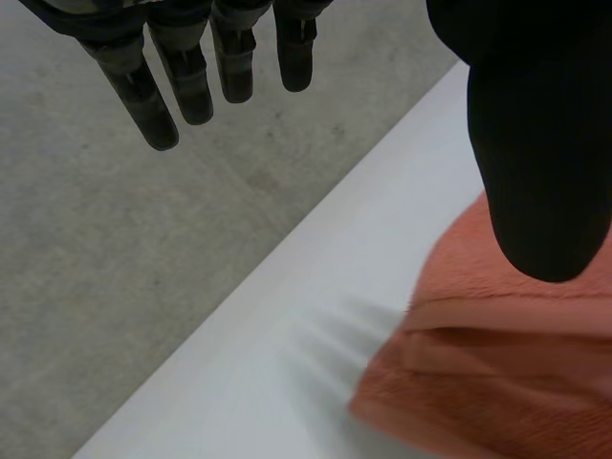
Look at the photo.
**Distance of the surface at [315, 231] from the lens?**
576 mm

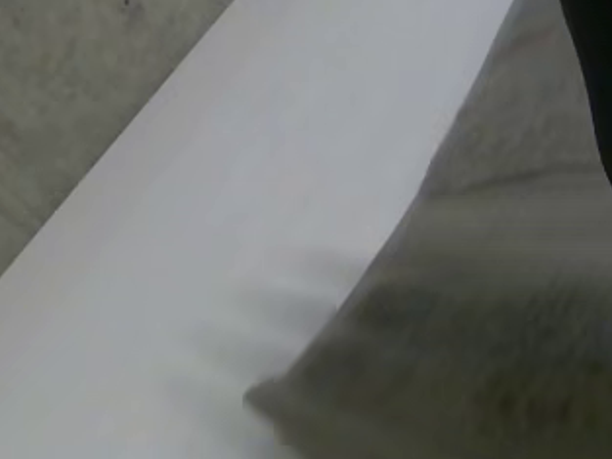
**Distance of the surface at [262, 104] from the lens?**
488 mm

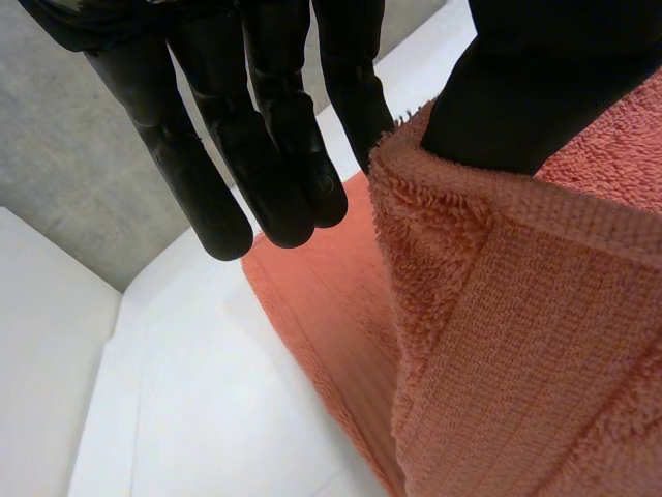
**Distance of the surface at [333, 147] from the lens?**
504 mm

